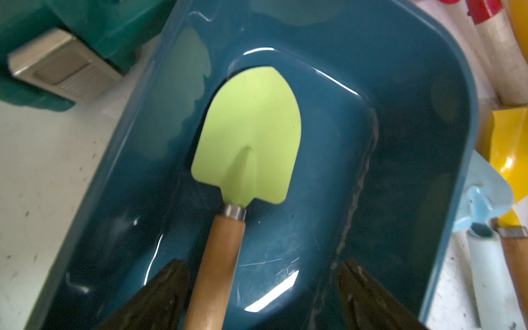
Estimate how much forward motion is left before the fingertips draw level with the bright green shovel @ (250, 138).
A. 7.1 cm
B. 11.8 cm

A. 7.1 cm

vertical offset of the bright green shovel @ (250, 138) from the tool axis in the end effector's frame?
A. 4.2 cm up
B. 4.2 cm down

A. 4.2 cm up

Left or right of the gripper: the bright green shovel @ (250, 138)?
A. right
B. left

B. left

